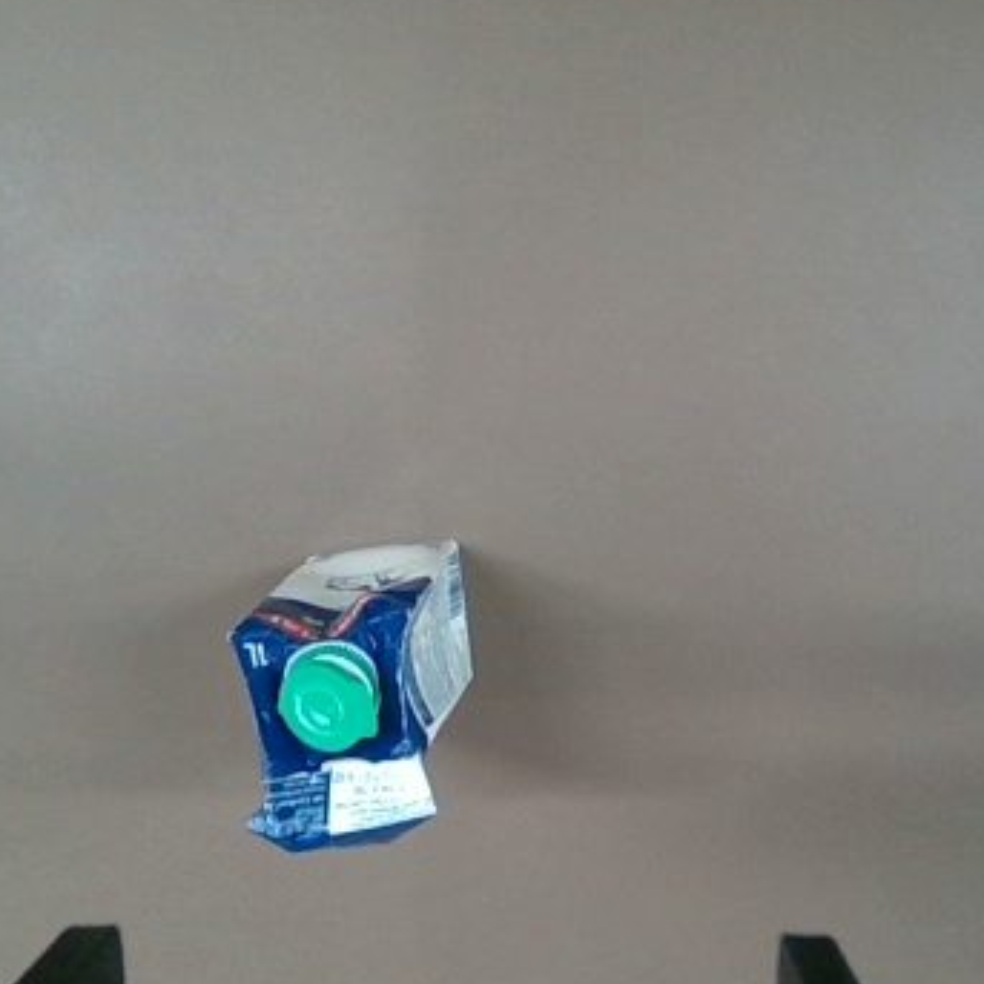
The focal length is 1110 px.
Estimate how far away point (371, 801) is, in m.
0.371
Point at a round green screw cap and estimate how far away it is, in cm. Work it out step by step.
Location: (334, 684)
Edge pixels: (328, 644), (328, 753)
Size in pixels = 753 - 644 = 109 px
Actual size: about 3.6 cm
Depth = focal length * actual size / size in pixels = 1110 * 3.6 / 109 = 36.7 cm
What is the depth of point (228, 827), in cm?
56.5
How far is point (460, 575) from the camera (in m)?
0.540
